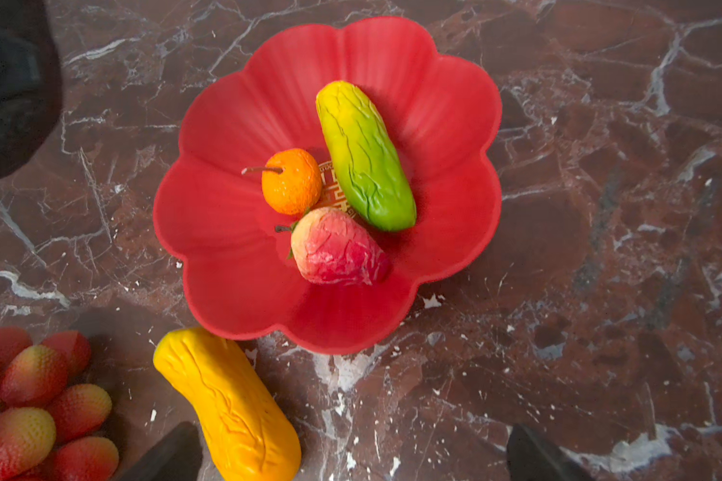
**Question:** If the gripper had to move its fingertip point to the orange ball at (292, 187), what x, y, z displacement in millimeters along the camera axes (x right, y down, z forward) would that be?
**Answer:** (-43, -94, 152)

